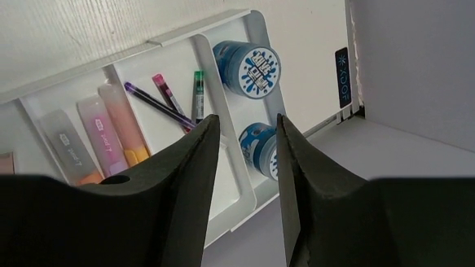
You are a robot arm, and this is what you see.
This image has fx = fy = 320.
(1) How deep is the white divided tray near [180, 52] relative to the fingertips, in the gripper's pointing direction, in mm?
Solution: 189 millimetres
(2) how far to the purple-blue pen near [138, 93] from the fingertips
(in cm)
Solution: 23.8 centimetres
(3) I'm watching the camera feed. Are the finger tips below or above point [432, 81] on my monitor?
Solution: below
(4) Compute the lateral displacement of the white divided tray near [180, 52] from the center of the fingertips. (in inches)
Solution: 3.6 inches left
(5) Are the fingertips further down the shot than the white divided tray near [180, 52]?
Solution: yes
